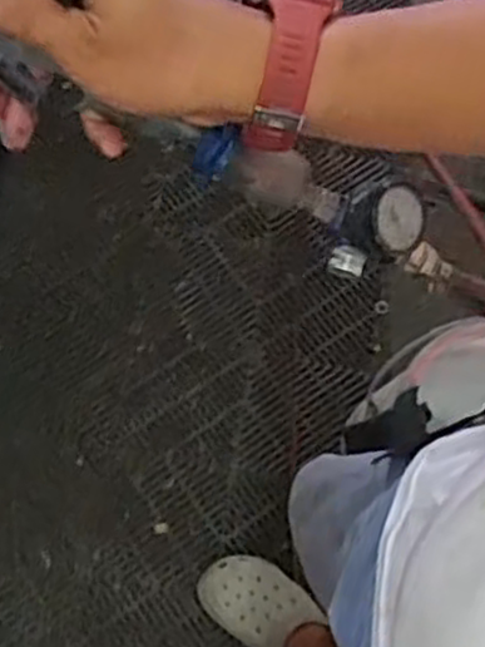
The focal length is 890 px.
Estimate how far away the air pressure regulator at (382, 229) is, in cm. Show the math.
Edges: (330, 226), (424, 226)
Actual size ≈ 5.3 cm
Apparent size = 424 - 330 = 94 px
Distance = focal length × actual size / apparent size = 890 × 5.3 / 94 = 50.2 cm
